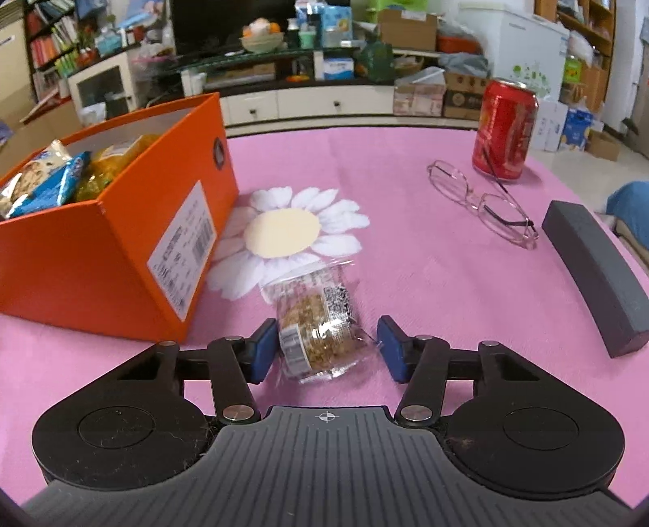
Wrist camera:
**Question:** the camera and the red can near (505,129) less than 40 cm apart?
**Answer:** yes

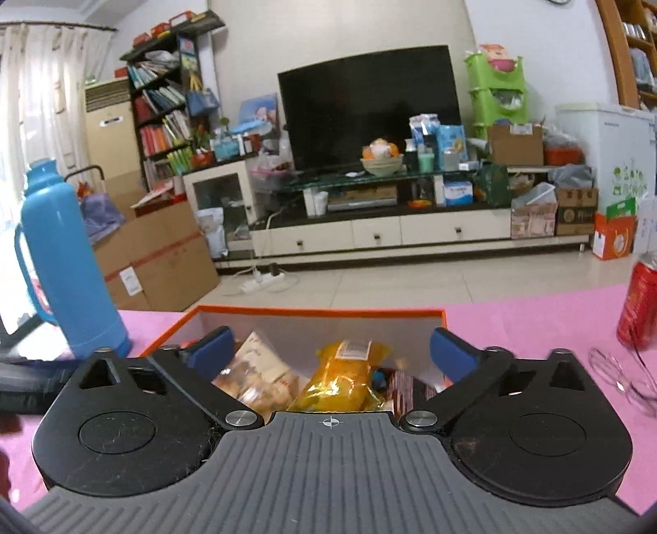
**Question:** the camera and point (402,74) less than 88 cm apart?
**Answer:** no

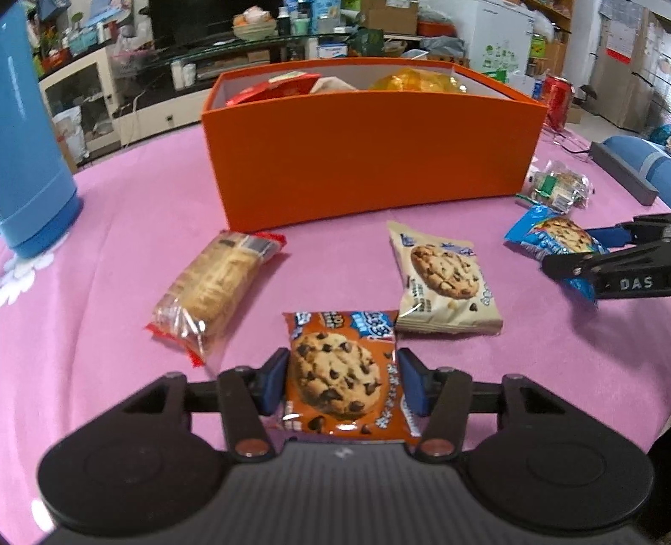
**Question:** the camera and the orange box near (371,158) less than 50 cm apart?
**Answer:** yes

